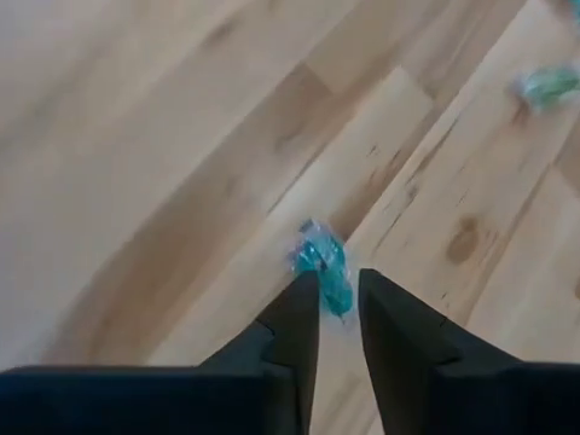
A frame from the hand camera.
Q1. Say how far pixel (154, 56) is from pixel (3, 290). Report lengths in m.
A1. ~0.128 m

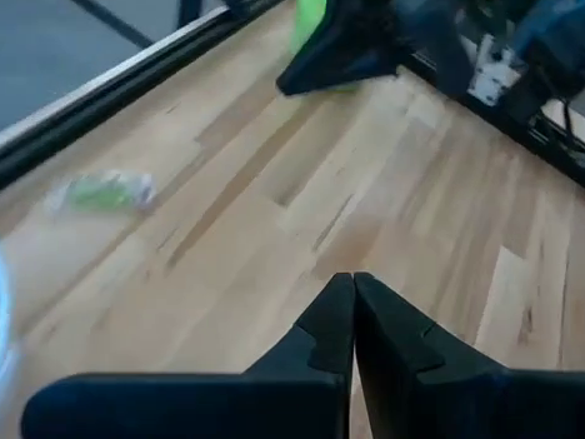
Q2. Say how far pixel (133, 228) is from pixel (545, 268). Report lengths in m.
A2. ~0.447 m

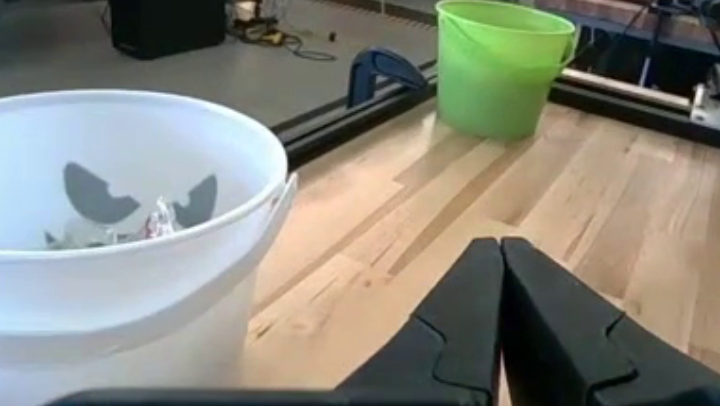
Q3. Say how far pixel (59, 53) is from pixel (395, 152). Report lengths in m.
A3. ~3.430 m

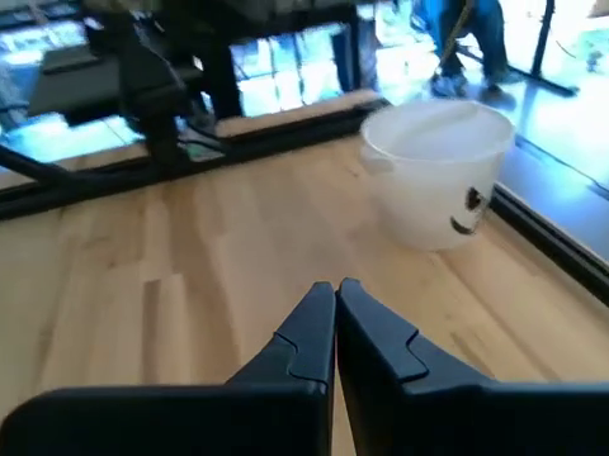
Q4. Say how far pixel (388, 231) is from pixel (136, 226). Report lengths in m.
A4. ~0.329 m

